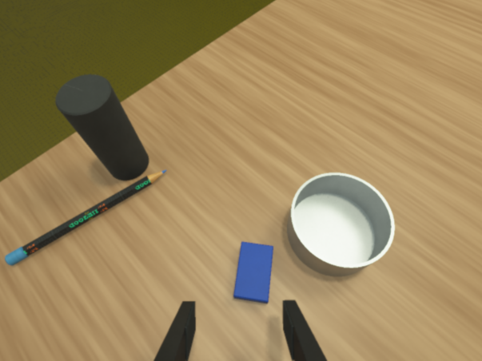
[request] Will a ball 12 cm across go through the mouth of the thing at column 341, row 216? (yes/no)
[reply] no
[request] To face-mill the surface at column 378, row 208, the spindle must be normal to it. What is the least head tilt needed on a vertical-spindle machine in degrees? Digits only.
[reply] 90
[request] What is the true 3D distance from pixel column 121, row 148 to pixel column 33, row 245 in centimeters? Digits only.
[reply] 9
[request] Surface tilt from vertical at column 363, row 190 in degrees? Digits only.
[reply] 0
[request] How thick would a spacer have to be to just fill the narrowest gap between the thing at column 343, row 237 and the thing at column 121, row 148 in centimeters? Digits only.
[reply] 12
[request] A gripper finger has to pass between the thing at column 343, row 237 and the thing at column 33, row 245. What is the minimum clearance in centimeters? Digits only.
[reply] 10
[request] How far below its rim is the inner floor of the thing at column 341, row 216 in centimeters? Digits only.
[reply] 3
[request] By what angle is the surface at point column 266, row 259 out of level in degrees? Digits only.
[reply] 0
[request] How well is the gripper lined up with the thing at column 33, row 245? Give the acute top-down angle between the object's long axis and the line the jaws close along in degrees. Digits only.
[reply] 34
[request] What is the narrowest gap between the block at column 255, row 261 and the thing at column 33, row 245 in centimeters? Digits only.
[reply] 8
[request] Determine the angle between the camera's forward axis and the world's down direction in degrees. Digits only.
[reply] 28
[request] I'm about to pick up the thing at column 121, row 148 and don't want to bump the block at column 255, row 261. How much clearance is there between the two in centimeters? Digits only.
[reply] 10
